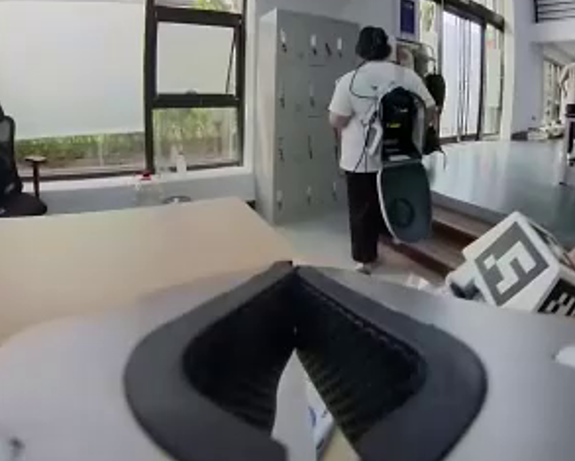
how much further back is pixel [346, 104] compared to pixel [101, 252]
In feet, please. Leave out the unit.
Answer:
3.1
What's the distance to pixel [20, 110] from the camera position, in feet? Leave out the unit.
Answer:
7.0
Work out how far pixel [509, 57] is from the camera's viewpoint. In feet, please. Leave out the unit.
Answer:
17.4
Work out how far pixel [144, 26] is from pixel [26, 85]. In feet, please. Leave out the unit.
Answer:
4.3
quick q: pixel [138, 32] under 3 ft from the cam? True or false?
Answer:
false
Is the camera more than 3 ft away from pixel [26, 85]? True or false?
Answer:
true
